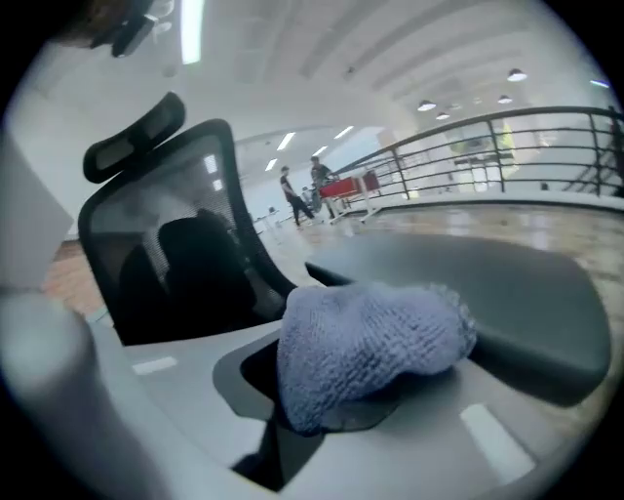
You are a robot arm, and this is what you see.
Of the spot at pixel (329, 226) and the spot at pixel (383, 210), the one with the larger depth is the spot at pixel (329, 226).
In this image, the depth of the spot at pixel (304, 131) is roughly 2.62 metres.
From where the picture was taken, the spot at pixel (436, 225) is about 1.35 metres away.
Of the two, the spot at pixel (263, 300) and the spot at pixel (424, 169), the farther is the spot at pixel (424, 169).
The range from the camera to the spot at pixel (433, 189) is 1.81 metres.
